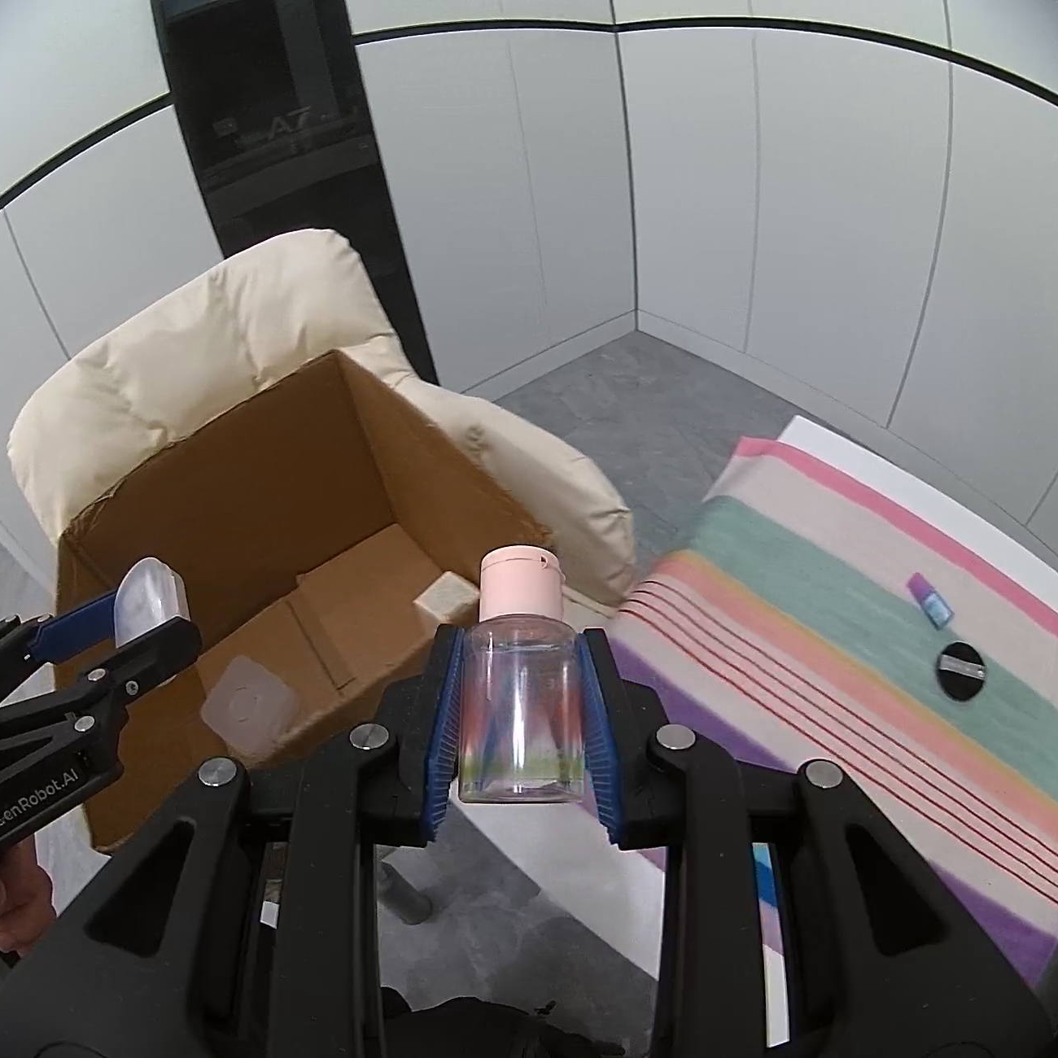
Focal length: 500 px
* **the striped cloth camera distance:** 35 centimeters.
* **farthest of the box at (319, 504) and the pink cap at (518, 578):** The box.
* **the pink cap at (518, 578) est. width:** 2 centimeters.
